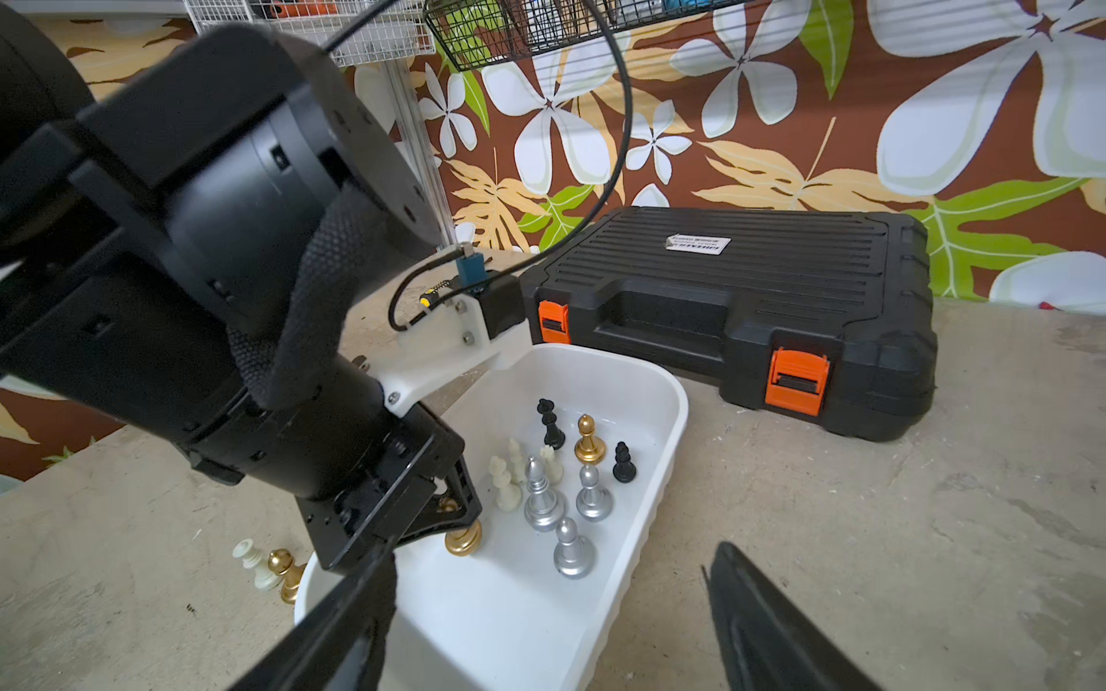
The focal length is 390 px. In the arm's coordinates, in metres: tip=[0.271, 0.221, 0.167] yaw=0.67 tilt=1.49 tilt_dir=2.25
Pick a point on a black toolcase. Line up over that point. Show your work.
Black toolcase: pixel (747, 300)
Where the gripper would land: below the image
Error right in the image: about 0.151 m
Error up in the image: about 0.241 m
Image right, in the arm's axes = (cos(yaw), sin(yaw)) = (cos(0.67), sin(0.67)) = (0.784, 0.621)
Image up, in the arm's axes = (-sin(yaw), cos(yaw)) = (-0.621, 0.784)
Move = error right * image right + error up * image up = 0.151 * (0.784, 0.621) + 0.241 * (-0.621, 0.784) = (-0.031, 0.283) m
Target = tip + move = (0.271, 0.221) + (-0.031, 0.283) = (0.240, 0.504) m
Length of the move = sqrt((-0.031)^2 + 0.283^2) = 0.285 m
Lined up before moving (within 0.02 m)? 0.285 >= 0.02, so no
